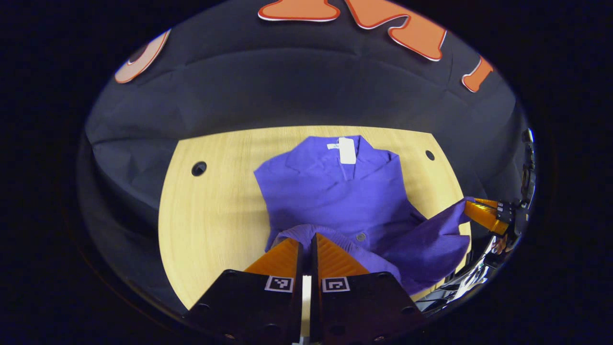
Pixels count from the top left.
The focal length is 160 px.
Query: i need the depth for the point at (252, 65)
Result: 19.6 centimetres.
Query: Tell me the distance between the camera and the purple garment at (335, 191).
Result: 38.3 centimetres.
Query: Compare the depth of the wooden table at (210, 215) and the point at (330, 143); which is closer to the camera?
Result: The wooden table at (210, 215).
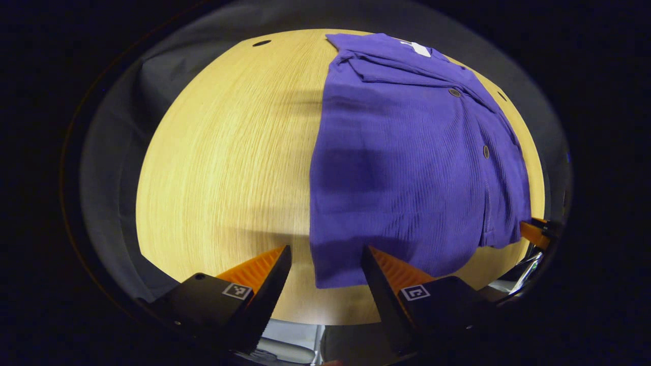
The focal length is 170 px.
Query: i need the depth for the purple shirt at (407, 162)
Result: 16.3 centimetres.
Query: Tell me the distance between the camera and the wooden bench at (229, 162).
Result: 16.9 centimetres.
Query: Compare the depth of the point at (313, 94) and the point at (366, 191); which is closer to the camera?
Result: The point at (366, 191).
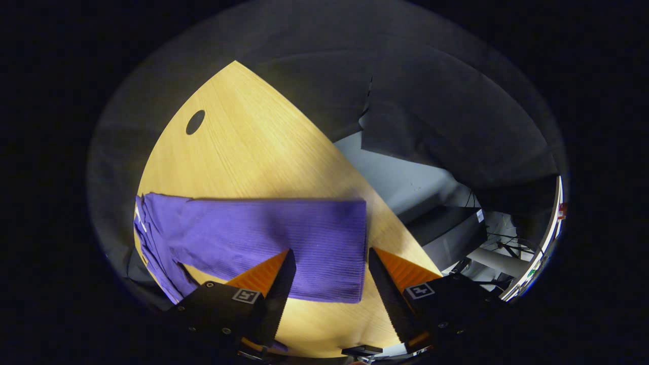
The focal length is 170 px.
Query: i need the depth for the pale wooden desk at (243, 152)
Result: 17.3 centimetres.
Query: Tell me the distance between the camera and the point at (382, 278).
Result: 9.8 centimetres.
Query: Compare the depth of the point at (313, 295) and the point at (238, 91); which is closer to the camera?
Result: The point at (313, 295).
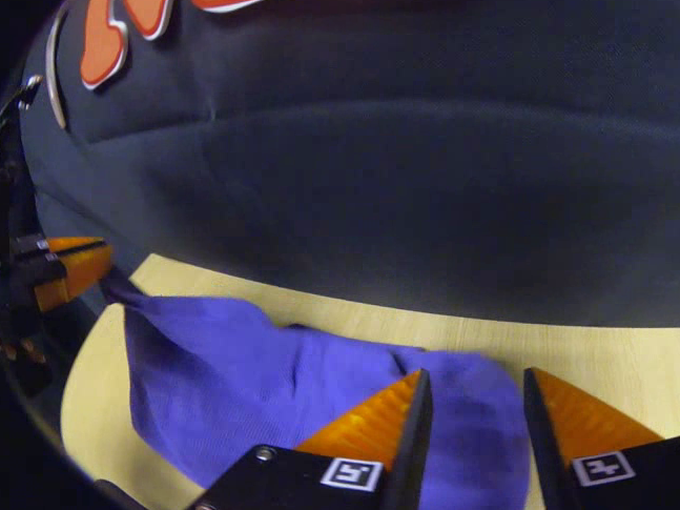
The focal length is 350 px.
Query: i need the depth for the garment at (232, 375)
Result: 40.2 centimetres.
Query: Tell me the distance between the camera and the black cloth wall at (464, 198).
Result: 20.7 centimetres.
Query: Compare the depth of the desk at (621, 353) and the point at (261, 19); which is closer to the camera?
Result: The point at (261, 19).
